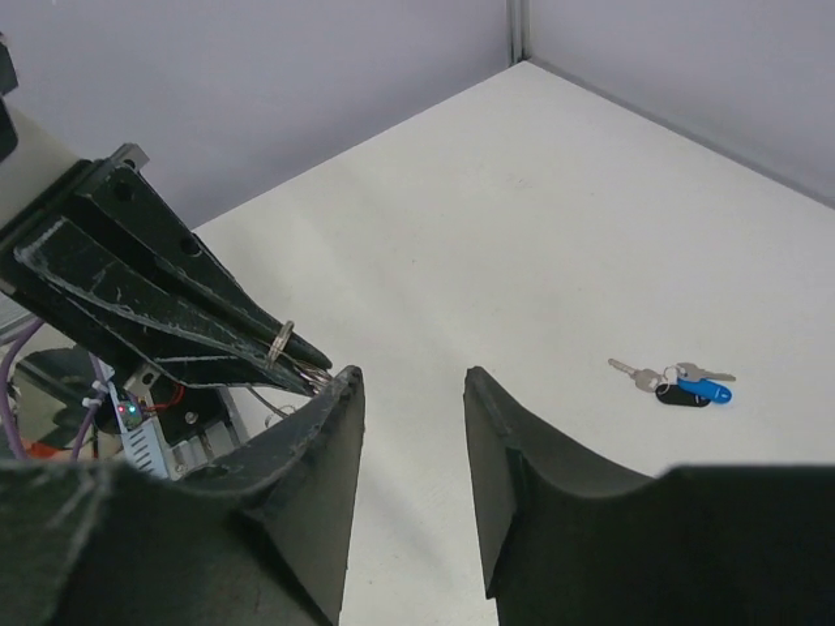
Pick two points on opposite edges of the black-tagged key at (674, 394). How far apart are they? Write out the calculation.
Actual size ~ 4.1 cm
Edges: (655, 392), (700, 397)
Apparent size = sqrt((700 - 655)**2 + (397 - 392)**2) = 45 px
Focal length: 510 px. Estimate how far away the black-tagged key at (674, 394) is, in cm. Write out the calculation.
Distance = focal length * actual size / apparent size = 510 * 4.1 / 45 = 46.5 cm
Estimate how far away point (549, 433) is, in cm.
9.5
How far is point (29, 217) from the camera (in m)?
0.196
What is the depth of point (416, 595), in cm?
42.0
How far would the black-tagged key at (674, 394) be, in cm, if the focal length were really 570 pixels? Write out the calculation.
Distance = focal length * actual size / apparent size = 570 * 4.1 / 45 = 51.9 cm
